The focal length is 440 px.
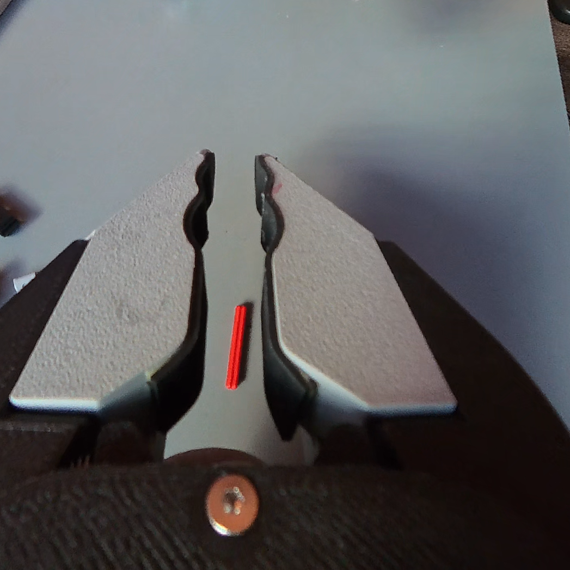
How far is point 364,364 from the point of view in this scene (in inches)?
2.96

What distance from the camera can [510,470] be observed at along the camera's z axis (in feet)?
0.217

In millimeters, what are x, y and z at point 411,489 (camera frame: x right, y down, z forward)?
(14, 23, 59)

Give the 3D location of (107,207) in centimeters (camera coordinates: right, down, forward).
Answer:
(-7.9, -3.5, 18.2)

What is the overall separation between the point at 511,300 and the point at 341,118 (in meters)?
0.120

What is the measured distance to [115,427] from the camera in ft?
0.208

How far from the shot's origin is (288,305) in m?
0.083

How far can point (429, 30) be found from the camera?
0.268 m

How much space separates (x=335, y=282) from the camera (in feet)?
0.286

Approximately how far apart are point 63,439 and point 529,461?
0.062 m

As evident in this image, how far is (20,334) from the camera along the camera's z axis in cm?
7.3

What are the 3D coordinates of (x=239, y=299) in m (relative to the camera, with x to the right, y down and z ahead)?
(-0.020, 0.004, 0.188)

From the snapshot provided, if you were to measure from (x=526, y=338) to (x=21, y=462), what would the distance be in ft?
0.698

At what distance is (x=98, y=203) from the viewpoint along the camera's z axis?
0.181 m

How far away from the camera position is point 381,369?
0.245 ft
